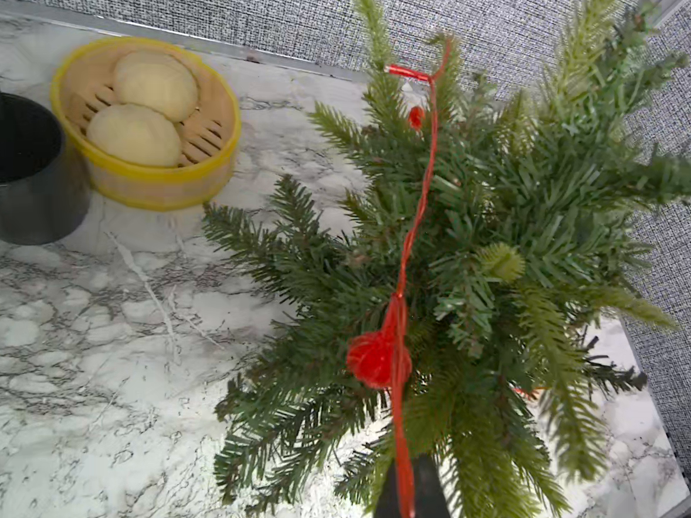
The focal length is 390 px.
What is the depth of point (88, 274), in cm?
36.6
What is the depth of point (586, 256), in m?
0.18
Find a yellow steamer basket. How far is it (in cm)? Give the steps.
Pixel: (141, 186)
Edges: (84, 155), (224, 80)
Apparent span = sqrt((224 - 84)^2 + (155 - 80)^2) = 159 px
Real span: about 16.0 cm
Depth = focal length * real span / apparent span = 390 * 16.0 / 159 = 39.2 cm
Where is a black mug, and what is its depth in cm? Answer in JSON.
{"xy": [12, 166], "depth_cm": 34.0}
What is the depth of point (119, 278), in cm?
37.7
